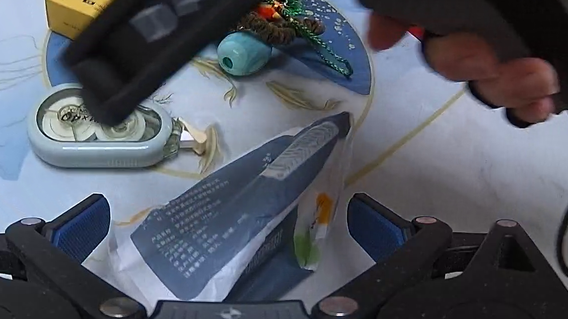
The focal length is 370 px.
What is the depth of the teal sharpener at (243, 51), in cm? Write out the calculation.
Physical span ≈ 3.2 cm
Endpoints: (227, 73), (257, 35)
Apparent span = √((257 − 227)² + (73 − 35)²) = 48 px
Depth = focal length × physical span ÷ apparent span = 370 × 3.2 ÷ 48 = 24.7 cm
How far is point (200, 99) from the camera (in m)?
0.230
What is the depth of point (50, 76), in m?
0.226
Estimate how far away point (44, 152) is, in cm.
17.6
